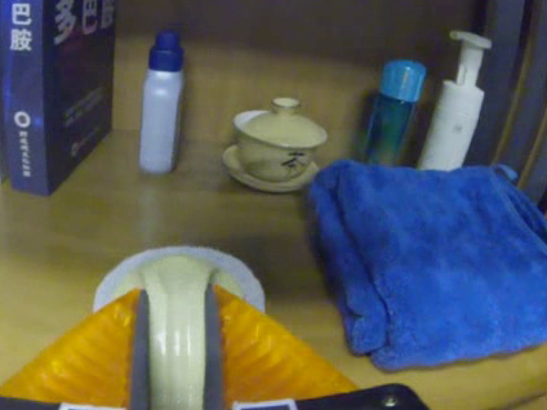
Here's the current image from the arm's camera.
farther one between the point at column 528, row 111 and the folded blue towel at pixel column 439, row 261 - the point at column 528, row 111
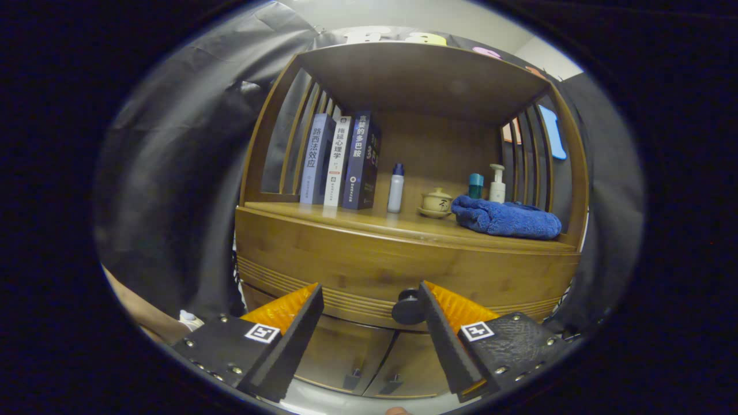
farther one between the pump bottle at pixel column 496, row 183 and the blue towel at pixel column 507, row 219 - the pump bottle
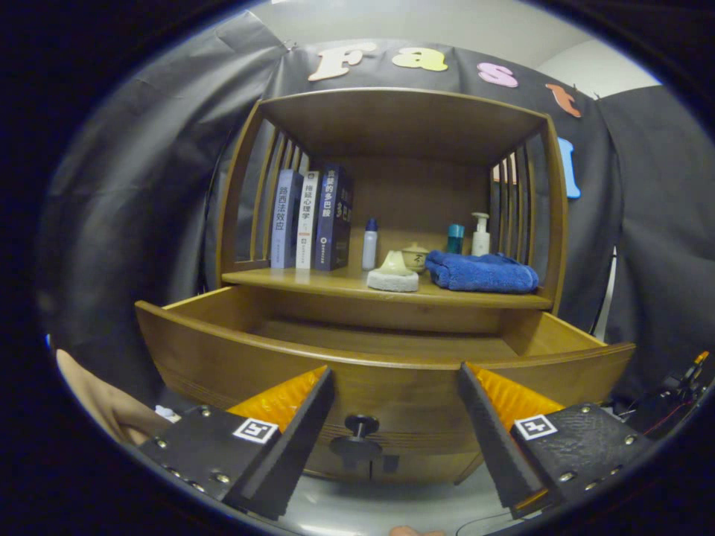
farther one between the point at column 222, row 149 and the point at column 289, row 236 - the point at column 222, row 149
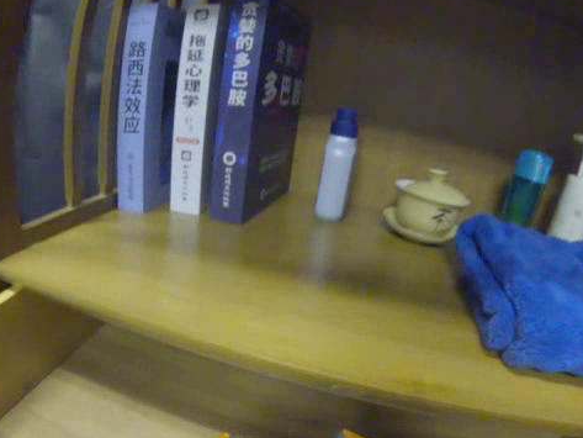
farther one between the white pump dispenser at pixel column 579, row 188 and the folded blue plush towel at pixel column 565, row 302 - the white pump dispenser
